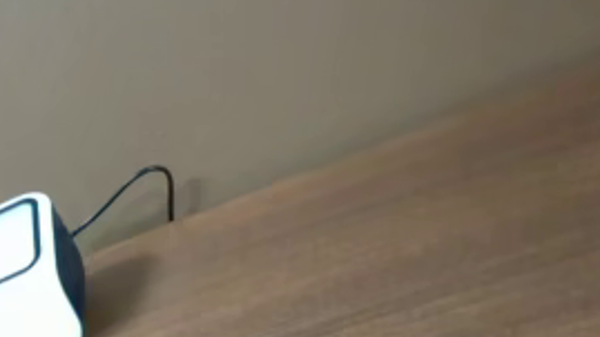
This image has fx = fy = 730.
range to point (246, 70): 61 cm.
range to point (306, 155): 65 cm.
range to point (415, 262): 45 cm.
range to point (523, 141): 54 cm.
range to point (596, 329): 34 cm.
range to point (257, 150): 64 cm.
